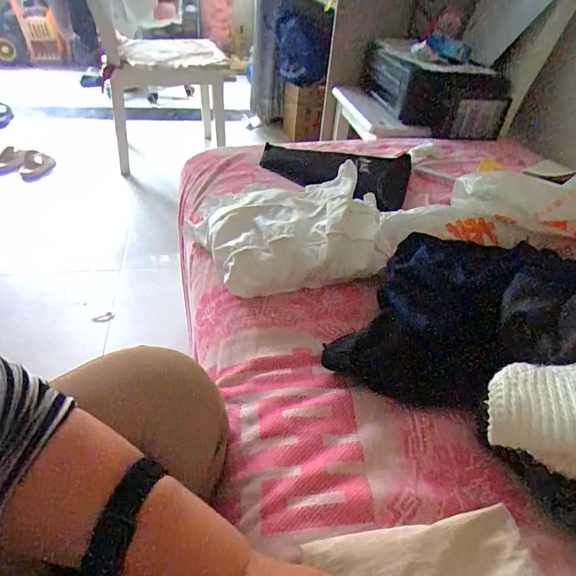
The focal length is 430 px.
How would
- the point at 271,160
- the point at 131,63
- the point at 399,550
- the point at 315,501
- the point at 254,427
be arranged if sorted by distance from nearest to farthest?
the point at 399,550, the point at 315,501, the point at 254,427, the point at 271,160, the point at 131,63

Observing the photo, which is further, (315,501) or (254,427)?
(254,427)

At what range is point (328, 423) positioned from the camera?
17.65 inches

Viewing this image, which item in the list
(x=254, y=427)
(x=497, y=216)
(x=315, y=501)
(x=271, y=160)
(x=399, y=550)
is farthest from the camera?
(x=271, y=160)

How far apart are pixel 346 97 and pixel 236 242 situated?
1193 mm

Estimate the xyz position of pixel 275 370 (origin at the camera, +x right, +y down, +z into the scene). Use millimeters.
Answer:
(-15, 98, 506)

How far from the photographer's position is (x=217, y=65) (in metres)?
1.598

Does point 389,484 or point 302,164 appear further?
point 302,164

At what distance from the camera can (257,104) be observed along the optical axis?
219.2 centimetres

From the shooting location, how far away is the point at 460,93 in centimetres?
116.2

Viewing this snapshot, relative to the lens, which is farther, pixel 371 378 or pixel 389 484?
pixel 371 378

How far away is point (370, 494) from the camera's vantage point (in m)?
0.392

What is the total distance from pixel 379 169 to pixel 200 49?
1175mm

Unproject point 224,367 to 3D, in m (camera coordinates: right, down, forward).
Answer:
(-0.080, 0.099, 0.536)

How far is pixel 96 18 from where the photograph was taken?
64.75 inches

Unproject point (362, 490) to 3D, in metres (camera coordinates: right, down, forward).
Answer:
(0.069, 0.188, 0.395)

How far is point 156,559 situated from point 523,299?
0.424 meters

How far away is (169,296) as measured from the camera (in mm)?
1167

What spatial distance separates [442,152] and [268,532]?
0.907 meters

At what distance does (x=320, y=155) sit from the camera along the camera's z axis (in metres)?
0.993

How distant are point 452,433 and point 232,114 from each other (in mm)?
2122

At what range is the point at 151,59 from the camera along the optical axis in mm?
1631

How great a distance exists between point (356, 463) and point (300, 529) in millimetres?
80
